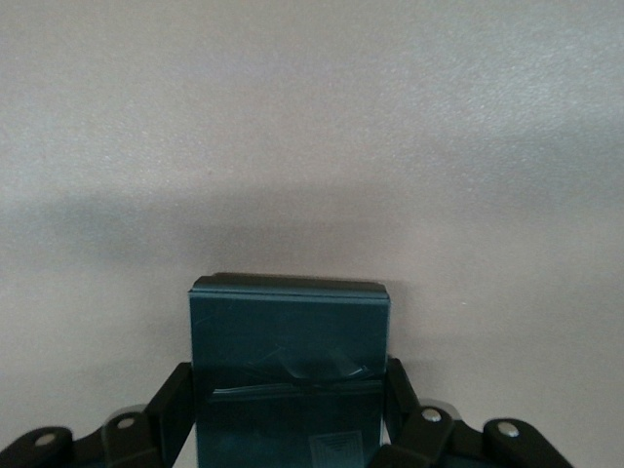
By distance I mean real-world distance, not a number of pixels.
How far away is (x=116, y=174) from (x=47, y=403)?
10.7 centimetres

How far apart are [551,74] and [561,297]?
0.265 ft

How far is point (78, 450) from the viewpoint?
0.340 feet

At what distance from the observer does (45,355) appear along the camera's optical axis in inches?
6.29

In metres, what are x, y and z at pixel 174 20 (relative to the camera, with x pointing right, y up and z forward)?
(-0.050, 0.076, 0.133)

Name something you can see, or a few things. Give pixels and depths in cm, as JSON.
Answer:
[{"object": "phone", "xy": [290, 365], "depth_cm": 13.5}]

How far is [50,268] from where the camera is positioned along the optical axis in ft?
0.50

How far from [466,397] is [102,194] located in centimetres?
16.5

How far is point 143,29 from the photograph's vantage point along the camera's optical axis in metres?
0.13

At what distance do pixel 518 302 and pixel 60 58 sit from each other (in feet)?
0.64

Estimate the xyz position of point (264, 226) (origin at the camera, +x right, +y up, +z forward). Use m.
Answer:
(-0.019, 0.003, 0.144)

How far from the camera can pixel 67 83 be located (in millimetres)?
139

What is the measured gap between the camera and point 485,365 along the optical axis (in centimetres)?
14.8

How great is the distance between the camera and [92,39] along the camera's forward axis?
135 millimetres

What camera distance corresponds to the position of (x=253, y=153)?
139mm
